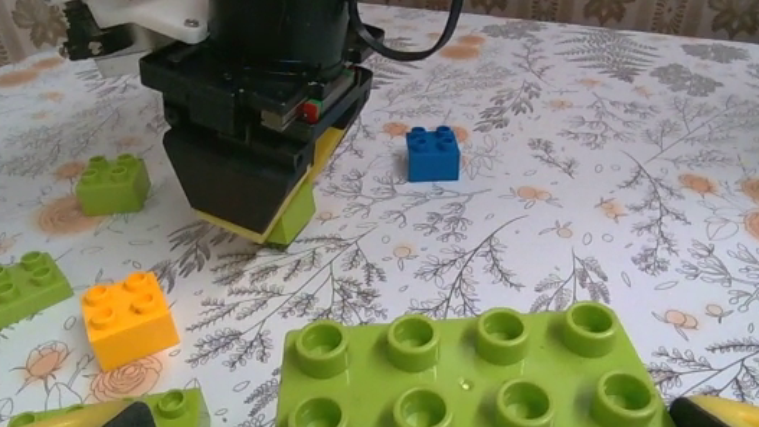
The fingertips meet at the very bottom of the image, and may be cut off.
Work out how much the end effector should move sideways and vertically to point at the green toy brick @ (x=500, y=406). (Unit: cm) Right by 1.4 centimeters and up by 0.8 centimeters
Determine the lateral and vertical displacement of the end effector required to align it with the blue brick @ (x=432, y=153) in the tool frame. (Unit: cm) Right by 1.8 centimeters and down by 4.1 centimeters
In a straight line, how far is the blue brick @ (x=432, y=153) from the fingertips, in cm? 25.9 centimeters
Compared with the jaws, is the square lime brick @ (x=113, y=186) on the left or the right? Left
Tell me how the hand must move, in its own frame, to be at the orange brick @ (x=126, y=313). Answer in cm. Left by 11.5 centimeters, down by 6.4 centimeters and forward by 12.1 centimeters
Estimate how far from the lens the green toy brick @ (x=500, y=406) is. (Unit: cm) 8.6 centimeters
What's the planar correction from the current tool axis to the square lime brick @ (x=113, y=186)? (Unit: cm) Left by 16.4 centimeters and down by 4.9 centimeters
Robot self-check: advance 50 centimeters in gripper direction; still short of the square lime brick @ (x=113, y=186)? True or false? False
